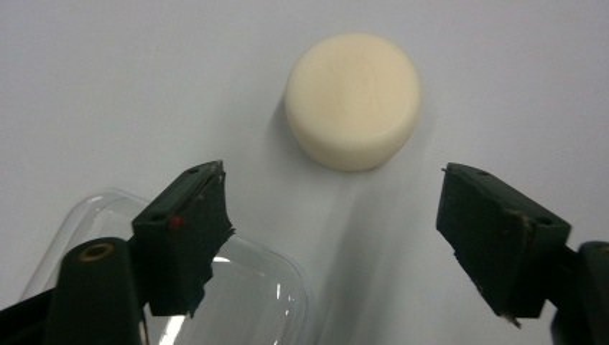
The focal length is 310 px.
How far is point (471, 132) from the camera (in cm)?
16.9
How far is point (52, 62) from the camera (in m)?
0.219
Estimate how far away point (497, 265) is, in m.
0.072
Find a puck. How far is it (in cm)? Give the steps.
Position in the image: (352, 101)
Edges: (352, 33), (352, 171)
Size in the image = 171 - 33 = 138 px
True size: about 6.8 cm
Distance from the camera = focal length * true size / size in the image = 310 * 6.8 / 138 = 15.3 cm
